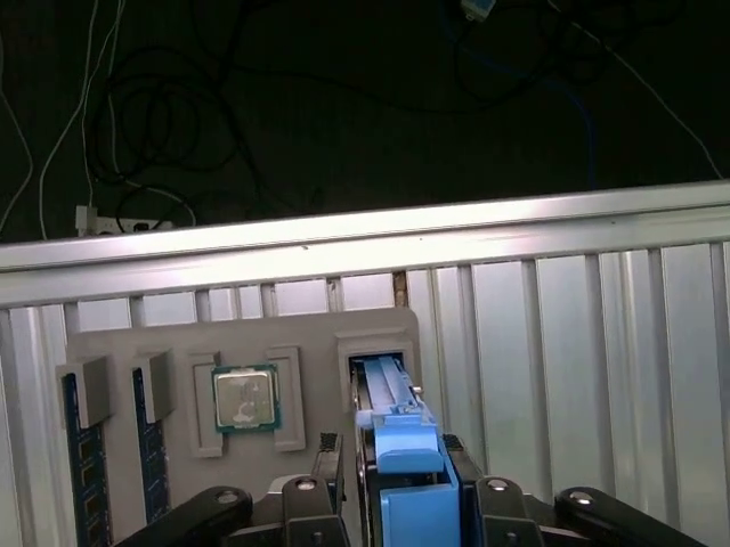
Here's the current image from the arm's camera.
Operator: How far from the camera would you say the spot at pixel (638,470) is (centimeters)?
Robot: 28.2 cm.
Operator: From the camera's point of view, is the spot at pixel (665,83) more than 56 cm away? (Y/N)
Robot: Y.
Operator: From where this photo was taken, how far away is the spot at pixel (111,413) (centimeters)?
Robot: 26.0 cm.
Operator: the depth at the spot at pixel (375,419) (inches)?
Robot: 5.4 in.
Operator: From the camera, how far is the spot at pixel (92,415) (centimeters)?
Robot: 24.4 cm.
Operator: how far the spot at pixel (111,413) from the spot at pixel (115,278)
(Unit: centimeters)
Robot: 7.9 cm.
